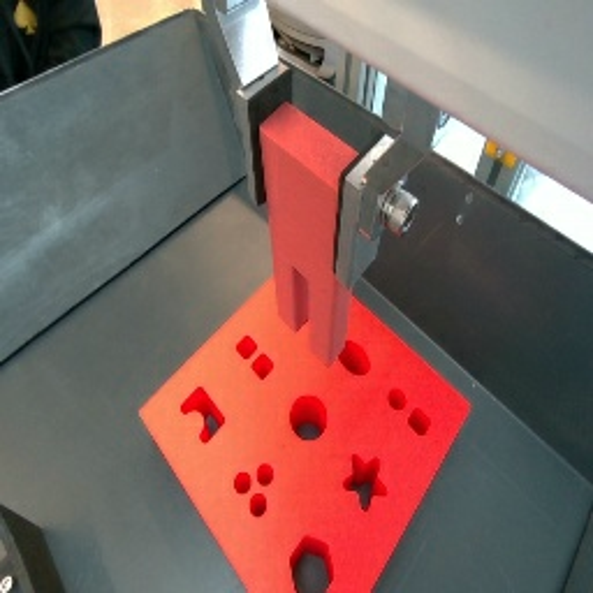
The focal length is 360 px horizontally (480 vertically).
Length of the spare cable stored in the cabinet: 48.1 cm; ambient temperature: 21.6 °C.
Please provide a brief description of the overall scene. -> A gripper holds a red, two-pronged piece above a red board that has openings of various shapes, including a star and a hexagon. The board rests on a dark grey surface bordered by raised grey walls. Bright areas and parts of other equipment are visible in the background beyond the walls.
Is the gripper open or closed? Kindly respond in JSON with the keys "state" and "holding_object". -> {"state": "closed", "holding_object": true}
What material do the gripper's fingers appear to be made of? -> The gripper's fingers appear to be made mainly of metal.
What's the depth of the peg at 306,258 in this frame in cm? -> approximately 15.0 centimeters
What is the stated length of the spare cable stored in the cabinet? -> 48.1 cm
